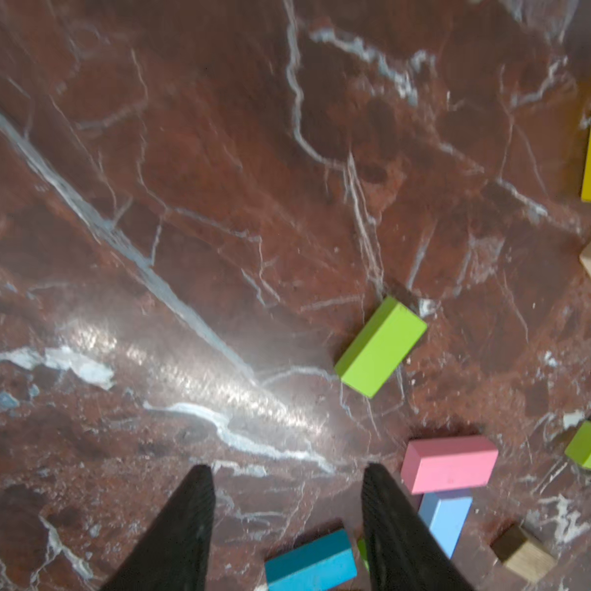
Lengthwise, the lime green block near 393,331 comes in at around 5 cm.
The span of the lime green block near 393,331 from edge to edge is 3 cm.
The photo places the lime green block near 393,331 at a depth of 18 cm.
